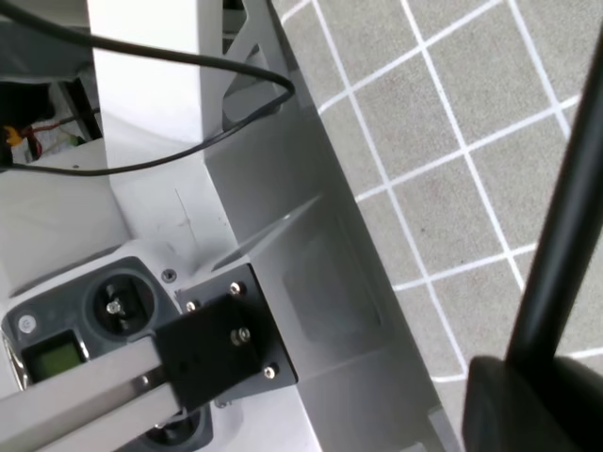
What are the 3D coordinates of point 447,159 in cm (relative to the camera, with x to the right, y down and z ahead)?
(7.4, -4.0, 27.4)

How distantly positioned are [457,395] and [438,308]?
4.5cm

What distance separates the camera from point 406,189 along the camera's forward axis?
290 mm

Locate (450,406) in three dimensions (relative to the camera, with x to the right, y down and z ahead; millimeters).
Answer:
(81, 83, 293)

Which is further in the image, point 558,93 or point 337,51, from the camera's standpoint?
point 337,51

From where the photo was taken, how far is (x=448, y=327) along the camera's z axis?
0.287 m

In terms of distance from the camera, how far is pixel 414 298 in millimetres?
297

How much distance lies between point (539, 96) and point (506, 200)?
46 millimetres

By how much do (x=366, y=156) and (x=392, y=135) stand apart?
19 millimetres

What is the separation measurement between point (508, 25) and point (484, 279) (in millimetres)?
113

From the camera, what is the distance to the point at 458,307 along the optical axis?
11.12 inches

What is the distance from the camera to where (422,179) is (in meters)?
0.284

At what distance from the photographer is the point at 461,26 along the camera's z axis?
10.27 inches

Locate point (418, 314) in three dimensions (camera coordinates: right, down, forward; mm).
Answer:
(66, 37, 297)

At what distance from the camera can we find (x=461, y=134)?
10.55 inches

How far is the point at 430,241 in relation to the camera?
286mm

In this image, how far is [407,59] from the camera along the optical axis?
0.917 feet

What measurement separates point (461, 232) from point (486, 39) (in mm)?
87

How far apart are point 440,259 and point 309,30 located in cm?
14.2
